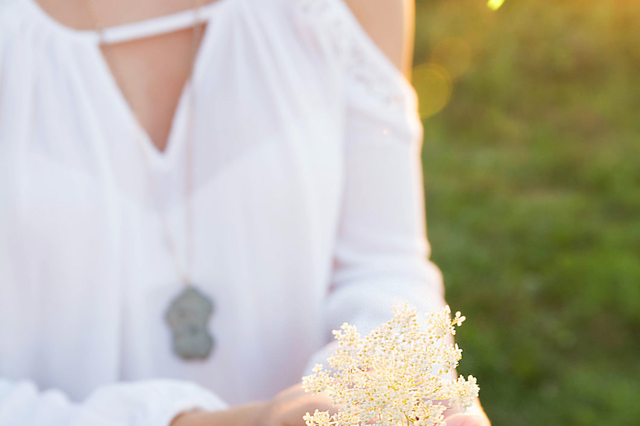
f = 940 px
1. Estimate the distance from the camera to the green stone pendant at 191,324. Use centimetres.
69.0 cm
2. Estimate the distance from the camera to the spot at 276,289. Use centimetres.
71.8 cm
3. Estimate the distance from the camera to the spot at 20,82. Use centimetres.
66.0 cm
